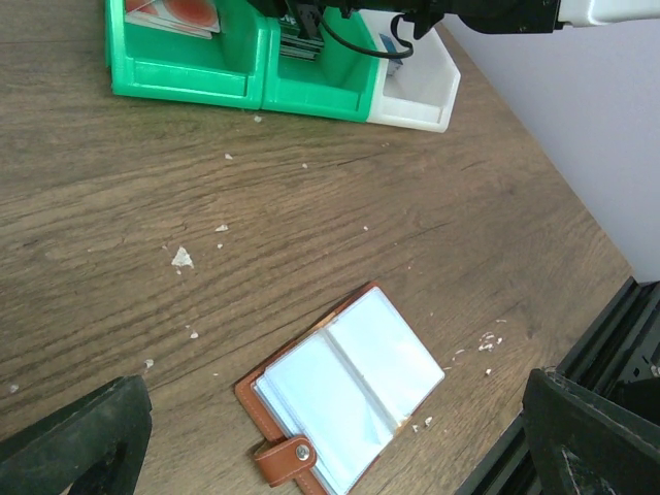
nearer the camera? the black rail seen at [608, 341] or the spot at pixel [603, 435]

It looks like the spot at pixel [603, 435] is nearer.

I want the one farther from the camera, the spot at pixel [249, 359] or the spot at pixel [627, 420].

The spot at pixel [249, 359], it's more distant.

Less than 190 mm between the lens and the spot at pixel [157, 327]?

no

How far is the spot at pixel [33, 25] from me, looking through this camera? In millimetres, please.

Estimated at 332 mm.

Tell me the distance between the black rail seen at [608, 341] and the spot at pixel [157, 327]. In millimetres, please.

Straight line: 524 mm.

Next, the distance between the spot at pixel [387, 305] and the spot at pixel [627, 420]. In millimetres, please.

Approximately 278 mm.

